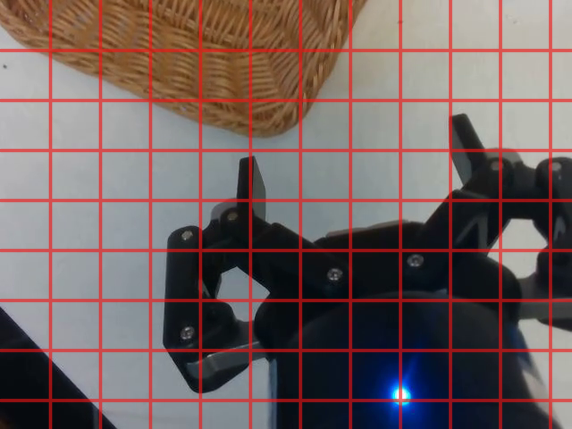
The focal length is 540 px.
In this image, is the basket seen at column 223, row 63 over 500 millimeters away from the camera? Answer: no
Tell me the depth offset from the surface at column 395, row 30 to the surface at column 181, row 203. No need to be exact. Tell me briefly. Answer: About 99 millimeters.
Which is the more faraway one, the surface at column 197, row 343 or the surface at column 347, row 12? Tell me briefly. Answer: The more distant is the surface at column 347, row 12.
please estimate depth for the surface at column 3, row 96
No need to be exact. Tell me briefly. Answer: Depth: 408 millimeters.
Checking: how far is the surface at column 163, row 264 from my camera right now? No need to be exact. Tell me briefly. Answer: It's about 504 millimeters away.
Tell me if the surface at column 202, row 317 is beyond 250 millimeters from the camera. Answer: no
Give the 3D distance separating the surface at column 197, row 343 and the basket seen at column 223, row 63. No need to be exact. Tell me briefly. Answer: Best guess: 251 millimeters.
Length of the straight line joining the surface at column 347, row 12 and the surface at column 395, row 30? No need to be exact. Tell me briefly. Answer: The distance is about 76 millimeters.
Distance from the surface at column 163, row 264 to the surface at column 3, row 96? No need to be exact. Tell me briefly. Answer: 190 millimeters or so.
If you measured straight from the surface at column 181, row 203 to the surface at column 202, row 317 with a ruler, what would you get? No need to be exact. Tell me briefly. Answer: Estimated: 320 millimeters.
